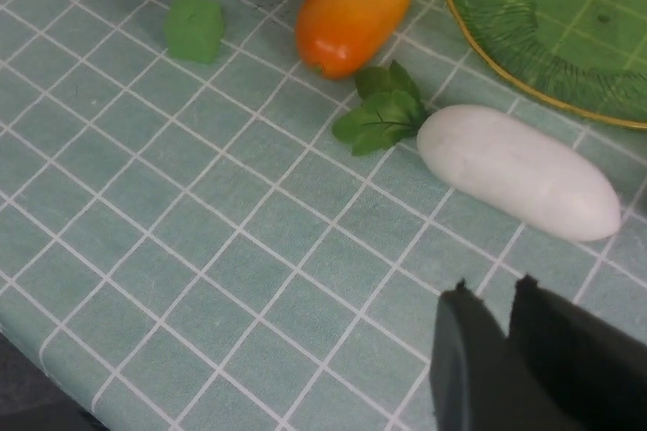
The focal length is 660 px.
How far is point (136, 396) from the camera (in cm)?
39.7
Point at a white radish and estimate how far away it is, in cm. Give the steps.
Position in the image: (491, 155)
Endpoints: (503, 210), (541, 133)
Span in pixels = √((541 - 503)² + (210 - 133)²) = 86 px
Physical span ≈ 5.2 cm
Depth = focal length · physical span / span in pixels = 660 · 5.2 / 86 = 39.9 cm
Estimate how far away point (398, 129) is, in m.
0.451
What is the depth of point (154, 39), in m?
0.530
